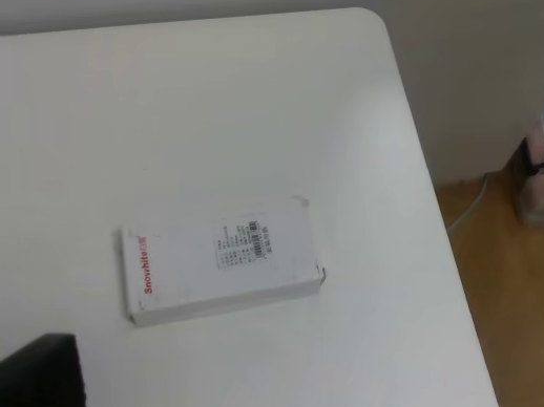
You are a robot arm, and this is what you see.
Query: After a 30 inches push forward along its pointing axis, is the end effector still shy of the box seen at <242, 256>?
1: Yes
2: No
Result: 2: No
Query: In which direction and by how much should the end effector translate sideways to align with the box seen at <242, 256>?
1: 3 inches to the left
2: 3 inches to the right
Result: 1: 3 inches to the left
